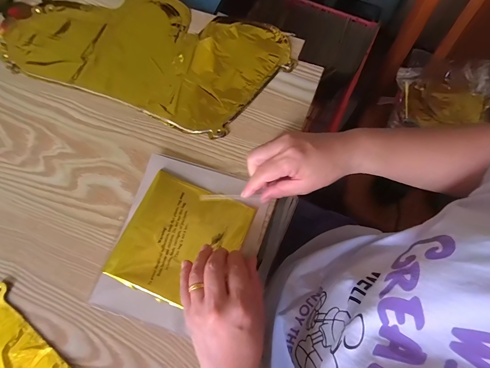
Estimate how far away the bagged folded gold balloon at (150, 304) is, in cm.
31.0
